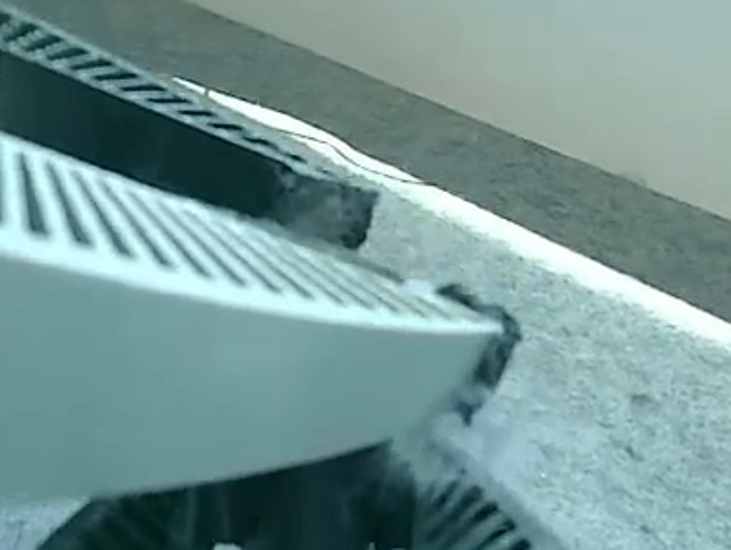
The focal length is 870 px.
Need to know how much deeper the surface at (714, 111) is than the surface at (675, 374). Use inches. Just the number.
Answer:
4.1
